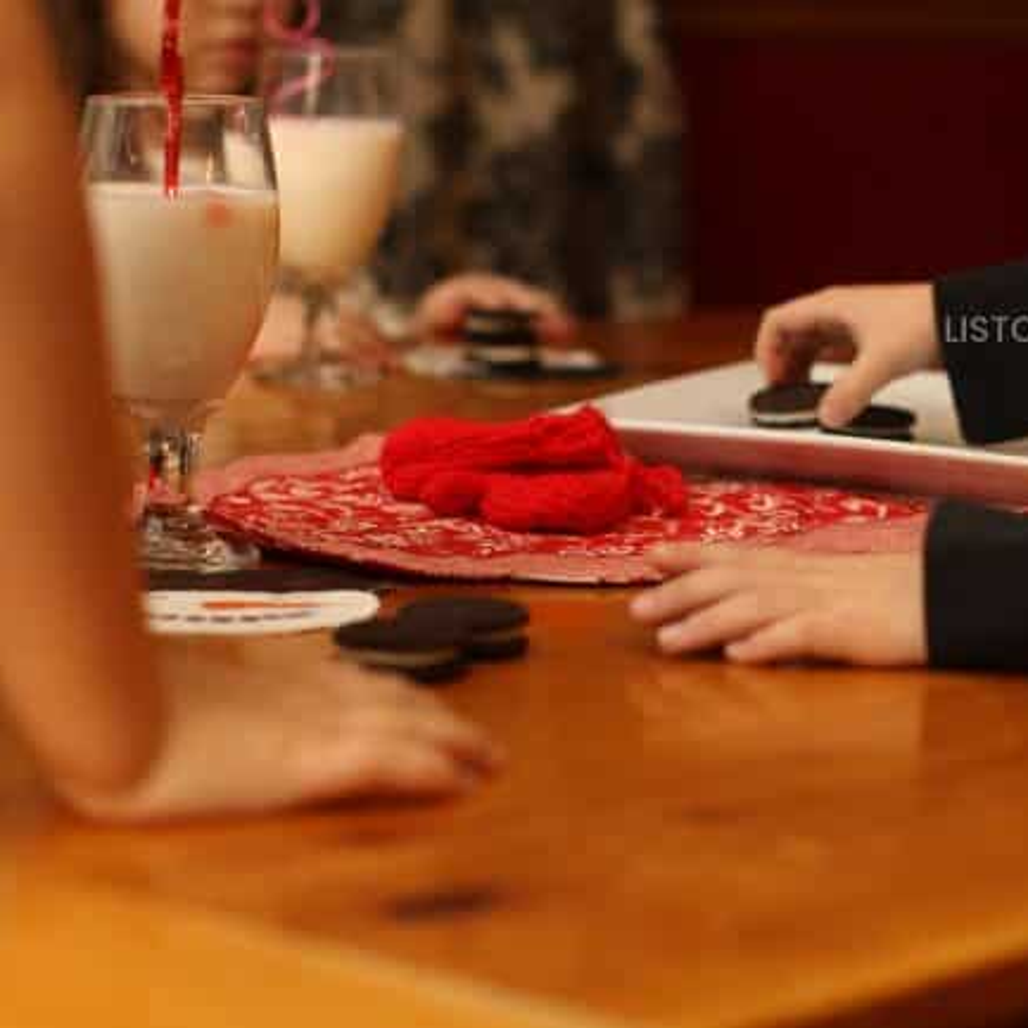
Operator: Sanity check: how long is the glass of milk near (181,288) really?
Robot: The span of the glass of milk near (181,288) along its longest direction is 0.6 feet.
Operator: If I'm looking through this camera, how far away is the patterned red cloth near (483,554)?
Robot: The camera is separated from the patterned red cloth near (483,554) by 5.0 feet.
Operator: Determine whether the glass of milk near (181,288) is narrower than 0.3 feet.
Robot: yes
